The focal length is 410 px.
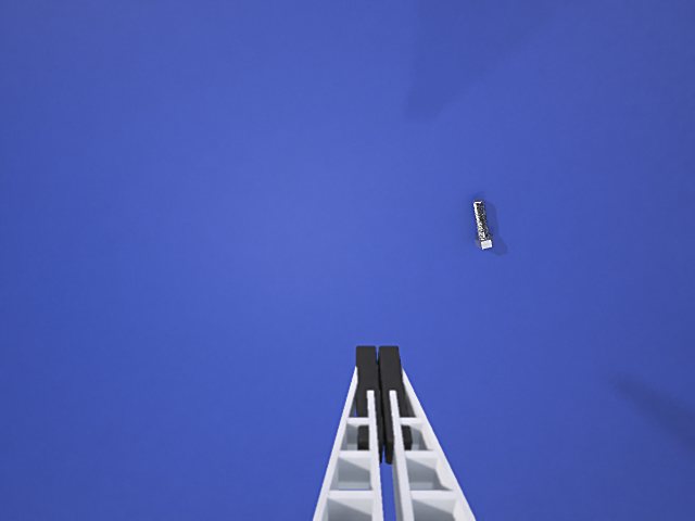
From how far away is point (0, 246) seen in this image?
0.252 m

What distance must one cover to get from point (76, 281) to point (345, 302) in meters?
0.176

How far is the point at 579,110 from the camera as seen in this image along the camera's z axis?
0.200 meters

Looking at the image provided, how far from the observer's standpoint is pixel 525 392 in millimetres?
303

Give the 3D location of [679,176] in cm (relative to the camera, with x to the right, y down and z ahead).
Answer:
(17.6, -4.5, 21.5)

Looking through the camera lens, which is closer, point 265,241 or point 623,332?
point 265,241

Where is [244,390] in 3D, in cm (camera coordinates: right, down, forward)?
(-7.9, 10.0, 31.2)

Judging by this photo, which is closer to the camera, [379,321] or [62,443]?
[379,321]

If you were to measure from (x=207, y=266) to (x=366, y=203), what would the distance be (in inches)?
4.24

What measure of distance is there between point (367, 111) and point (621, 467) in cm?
36.5

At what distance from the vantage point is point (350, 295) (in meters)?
0.262

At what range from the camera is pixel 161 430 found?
34.0 cm

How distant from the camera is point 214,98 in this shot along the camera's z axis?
202mm

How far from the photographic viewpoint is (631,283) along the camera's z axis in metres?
0.251

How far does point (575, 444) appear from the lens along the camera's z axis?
332 mm

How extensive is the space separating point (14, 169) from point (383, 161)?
20.5 centimetres

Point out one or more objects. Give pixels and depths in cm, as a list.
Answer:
- bolt (481,226): 22.6 cm

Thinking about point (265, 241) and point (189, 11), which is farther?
point (265, 241)
